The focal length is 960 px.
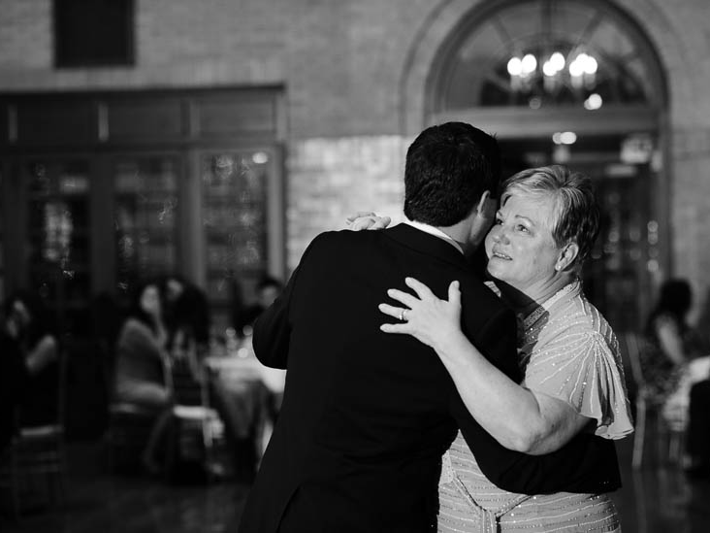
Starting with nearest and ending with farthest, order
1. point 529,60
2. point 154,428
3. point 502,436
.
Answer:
1. point 502,436
2. point 154,428
3. point 529,60

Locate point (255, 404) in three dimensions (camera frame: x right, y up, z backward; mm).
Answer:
(-718, -994, -6963)

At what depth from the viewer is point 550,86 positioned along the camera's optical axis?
9.09 metres

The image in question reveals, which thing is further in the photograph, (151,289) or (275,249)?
(275,249)

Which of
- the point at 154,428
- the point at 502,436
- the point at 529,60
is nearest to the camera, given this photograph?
the point at 502,436

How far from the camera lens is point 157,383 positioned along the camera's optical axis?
7.56 metres

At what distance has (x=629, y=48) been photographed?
9.07m

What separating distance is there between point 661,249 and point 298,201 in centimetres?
347

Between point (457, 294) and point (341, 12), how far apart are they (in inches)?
309

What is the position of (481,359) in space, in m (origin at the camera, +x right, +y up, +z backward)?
(0.23, -0.17, -1.73)

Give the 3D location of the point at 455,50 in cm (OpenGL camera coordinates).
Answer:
(96, 206, -921)

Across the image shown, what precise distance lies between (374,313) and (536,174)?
19.6 inches

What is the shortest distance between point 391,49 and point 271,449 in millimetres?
7661

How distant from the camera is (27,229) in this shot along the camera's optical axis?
9693mm

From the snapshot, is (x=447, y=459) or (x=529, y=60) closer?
(x=447, y=459)

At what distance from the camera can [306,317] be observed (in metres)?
1.90

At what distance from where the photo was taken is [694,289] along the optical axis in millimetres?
8810

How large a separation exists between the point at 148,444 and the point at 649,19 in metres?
5.83

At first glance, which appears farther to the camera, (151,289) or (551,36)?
(551,36)

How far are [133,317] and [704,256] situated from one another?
5116 mm

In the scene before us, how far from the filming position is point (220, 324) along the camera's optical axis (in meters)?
9.55

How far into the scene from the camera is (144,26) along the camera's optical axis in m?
9.43

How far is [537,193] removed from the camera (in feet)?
6.60
